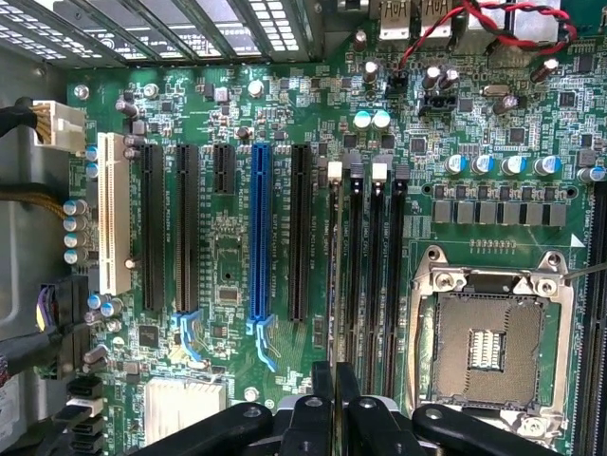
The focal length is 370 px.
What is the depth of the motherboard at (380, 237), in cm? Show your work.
True size ≈ 27.1 cm
Endpoints: (69, 237), (591, 238)
Size in the image = √((591 − 69)² + (238 − 237)²) = 522 px
Depth = focal length × true size / size in the image = 370 × 27.1 / 522 = 19.2 cm
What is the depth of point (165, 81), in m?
0.20
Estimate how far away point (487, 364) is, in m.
0.19
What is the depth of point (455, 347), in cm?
18.9
